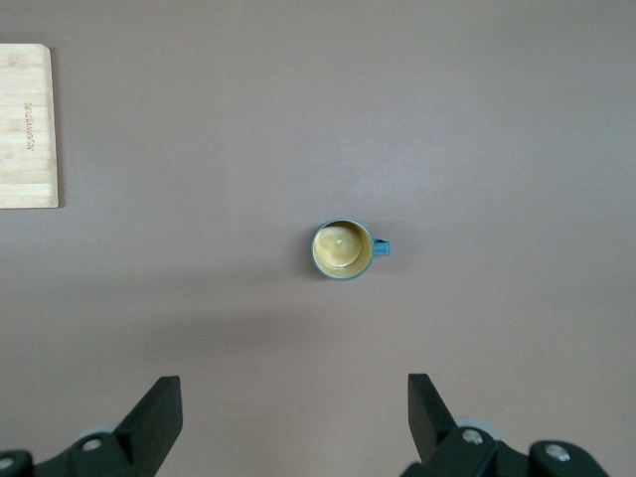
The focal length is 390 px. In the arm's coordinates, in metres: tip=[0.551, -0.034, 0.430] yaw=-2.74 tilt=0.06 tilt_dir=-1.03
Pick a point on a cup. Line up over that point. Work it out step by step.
Cup: pixel (345, 248)
Going straight down, the gripper lands at: (313, 263)
Error right in the image ≈ 0.050 m
Error up in the image ≈ 0.023 m
Image right, in the arm's axes = (cos(yaw), sin(yaw)) = (cos(-2.74), sin(-2.74)) = (-0.920, -0.391)
Image up, in the arm's axes = (-sin(yaw), cos(yaw)) = (0.391, -0.920)
Move = error right × image right + error up × image up = 0.050 × (-0.920, -0.391) + 0.023 × (0.391, -0.920) = (-0.037, -0.041) m
New position = tip + move = (0.551, -0.034) + (-0.037, -0.041) = (0.514, -0.075) m
Distance to move = √((-0.037)² + (-0.041)²) = 0.055 m
Lined up already (within 0.02 m)? 0.055 ≥ 0.02, so no
